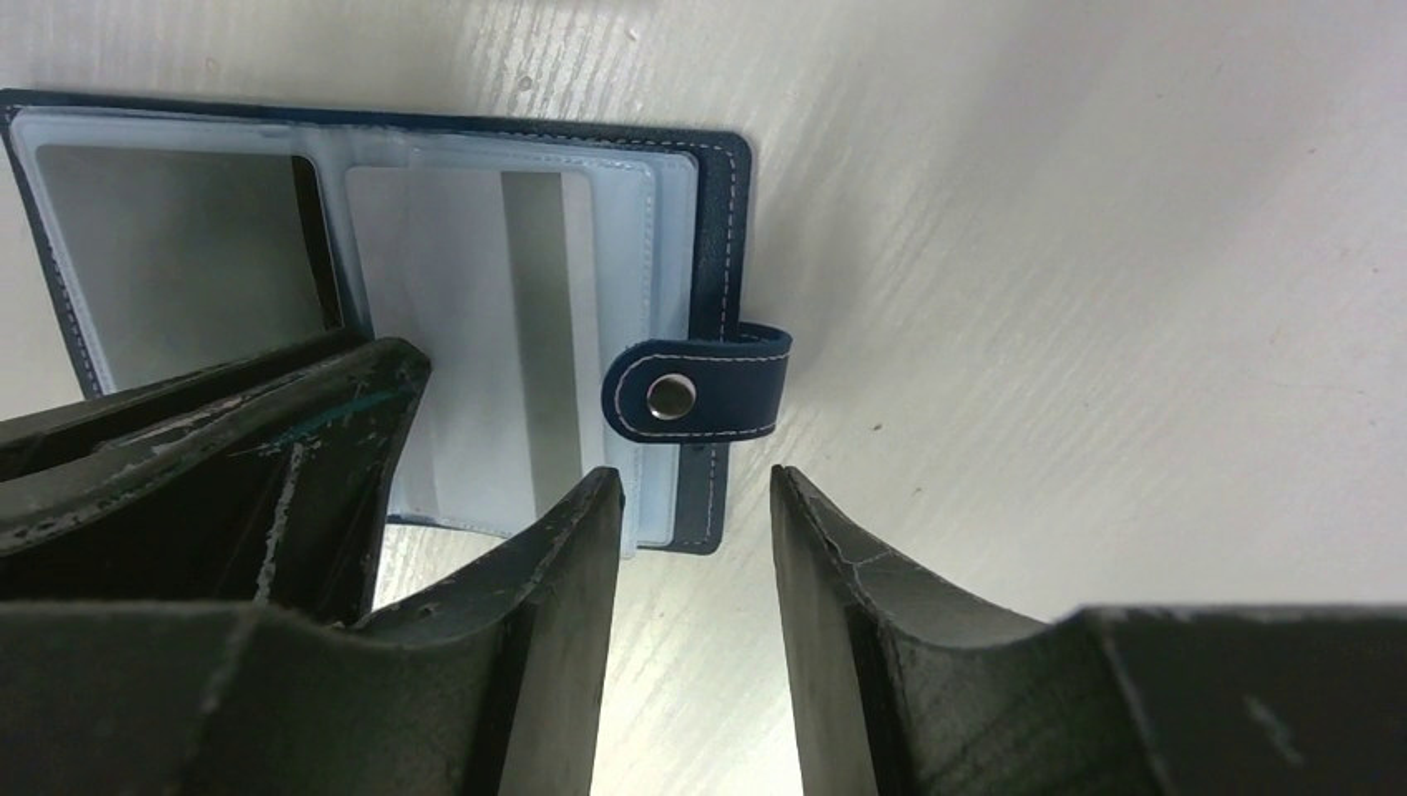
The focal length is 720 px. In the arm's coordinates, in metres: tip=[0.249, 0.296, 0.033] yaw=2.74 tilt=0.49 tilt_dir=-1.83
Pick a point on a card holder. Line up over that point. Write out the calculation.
Card holder: pixel (520, 241)
Where the gripper would land: (701, 426)
Offset right in the picture ~ -0.040 m
Offset up in the picture ~ 0.045 m
Picture right, in the arm's axes = (cos(yaw), sin(yaw)) = (cos(2.74), sin(2.74)) = (-0.920, 0.391)
Picture up, in the arm's axes = (-sin(yaw), cos(yaw)) = (-0.391, -0.920)
Move = offset right * picture right + offset up * picture up = -0.040 * (-0.920, 0.391) + 0.045 * (-0.391, -0.920) = (0.019, -0.057) m
Target = tip + move = (0.249, 0.296) + (0.019, -0.057) = (0.268, 0.239) m
Length of the move = sqrt(0.019**2 + (-0.057)**2) = 0.060 m
Already lined up (within 0.02 m)? 0.060 >= 0.02, so no
